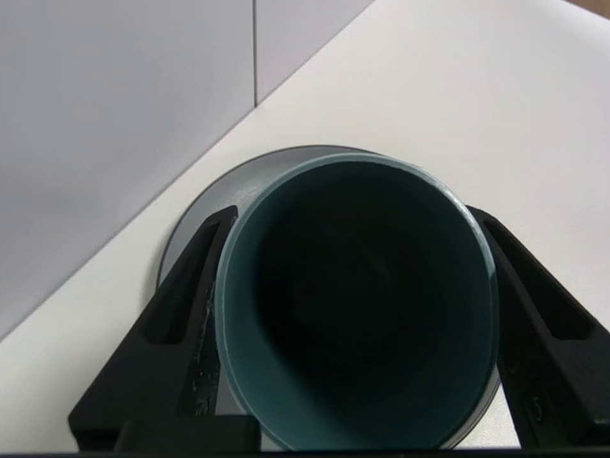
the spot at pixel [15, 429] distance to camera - 9.1 in
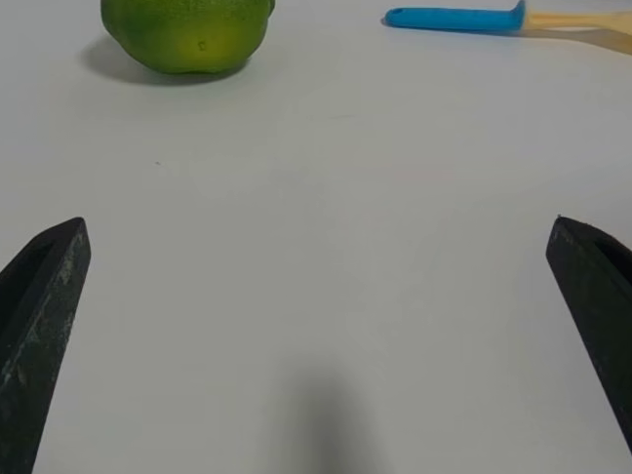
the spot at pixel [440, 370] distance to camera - 8.6 in
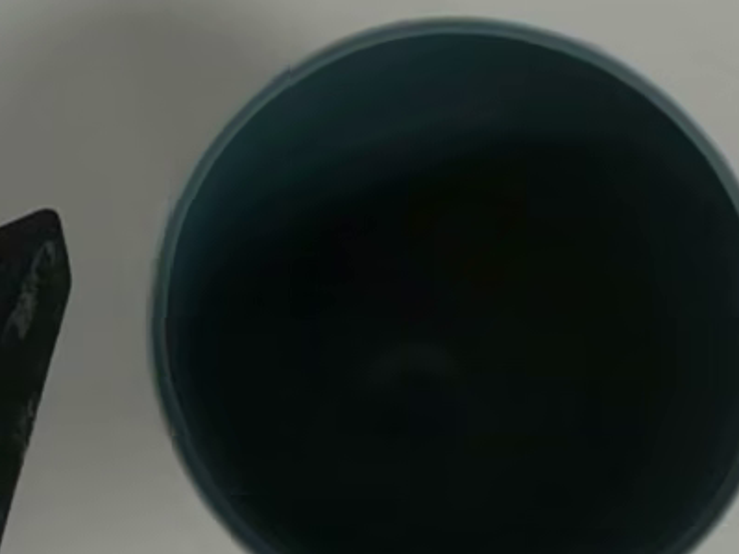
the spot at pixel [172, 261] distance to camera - 5.5 in
